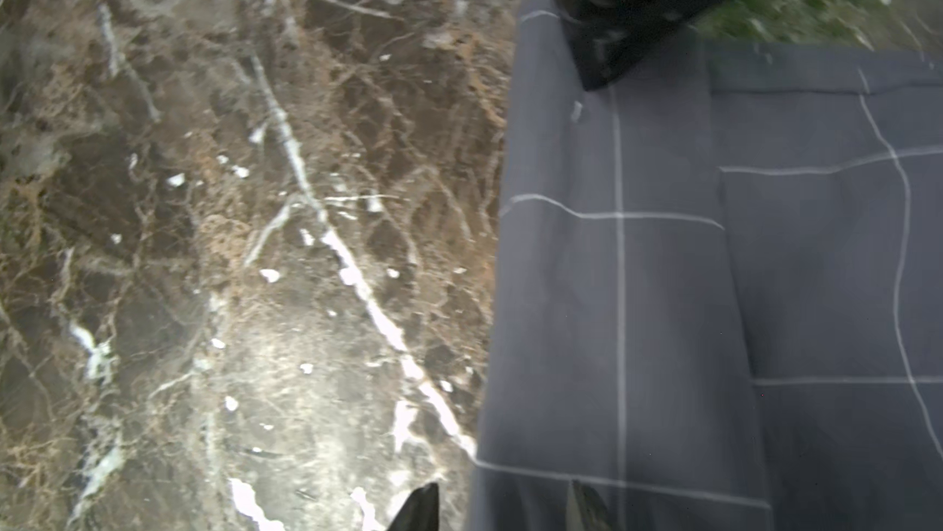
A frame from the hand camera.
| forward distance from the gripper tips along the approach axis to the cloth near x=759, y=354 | 0.067 meters |
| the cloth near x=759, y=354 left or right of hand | right |
